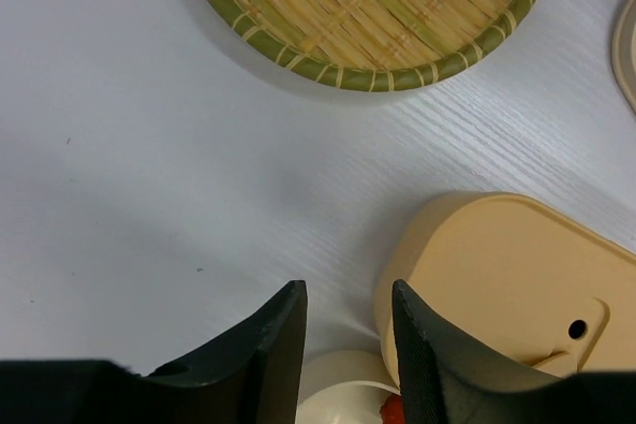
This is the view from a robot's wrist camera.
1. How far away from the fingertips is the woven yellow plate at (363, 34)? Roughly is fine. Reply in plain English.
Right now, the woven yellow plate is 120mm from the gripper tips.
